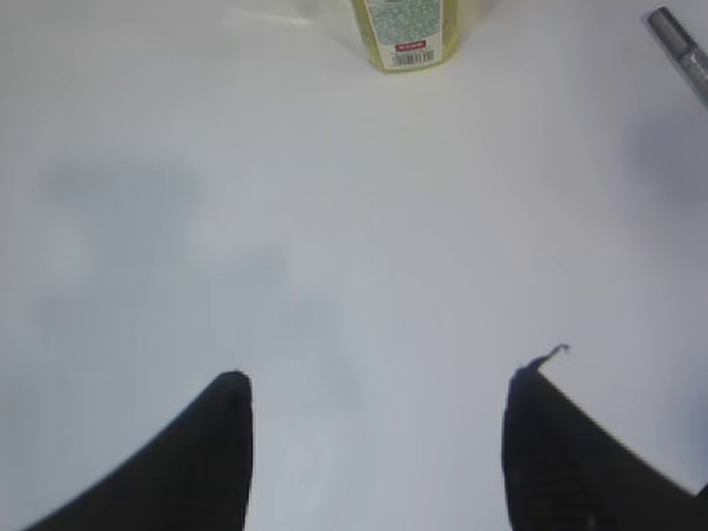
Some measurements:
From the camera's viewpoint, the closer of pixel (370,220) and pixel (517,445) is pixel (517,445).
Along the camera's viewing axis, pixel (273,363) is 403 mm out.
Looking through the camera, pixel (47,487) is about 412 mm away.
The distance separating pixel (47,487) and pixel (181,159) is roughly 220 mm.
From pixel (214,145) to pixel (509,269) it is 207 mm.
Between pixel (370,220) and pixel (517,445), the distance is 306 mm.
